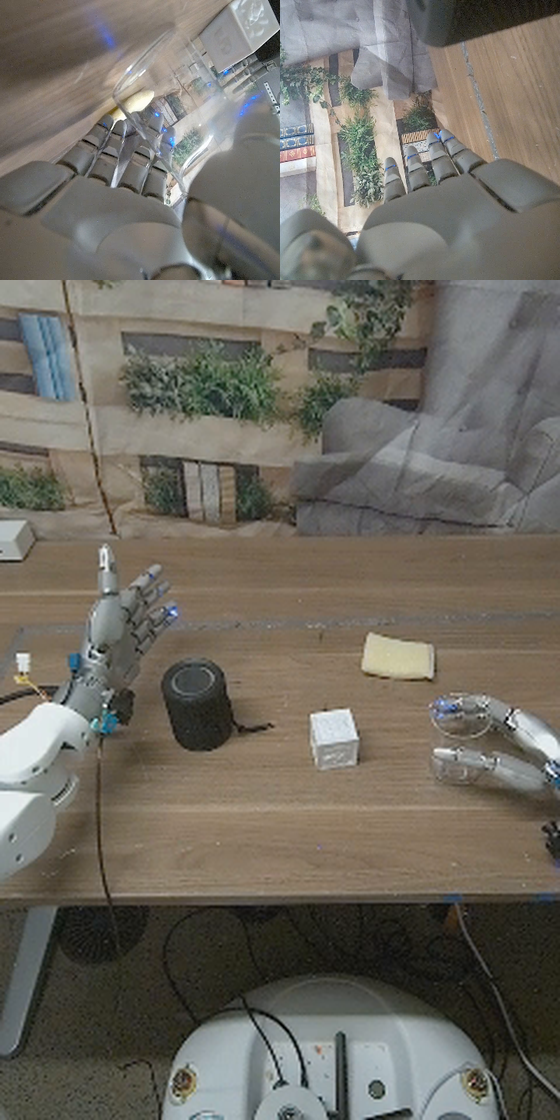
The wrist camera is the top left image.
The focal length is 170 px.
**Question:** Depth to the point at (77, 89), please.
**Answer:** about 10.1 centimetres

**Question:** Estimate how far the point at (218, 27) lies from the point at (81, 71) in the physical scene.
**Answer:** about 19.3 centimetres

**Question:** the depth at the point at (62, 71)?
**Answer:** about 7.2 centimetres

**Question:** Need depth of the point at (25, 116) from the camera.
**Answer:** about 8.5 centimetres

**Question:** In this photo, does the point at (218, 27) lie less than 8.2 centimetres from the point the shot was taken from?
**Answer:** no

**Question:** Which one is deeper in the image, the point at (245, 67) or the point at (81, 71)?
**Answer:** the point at (245, 67)

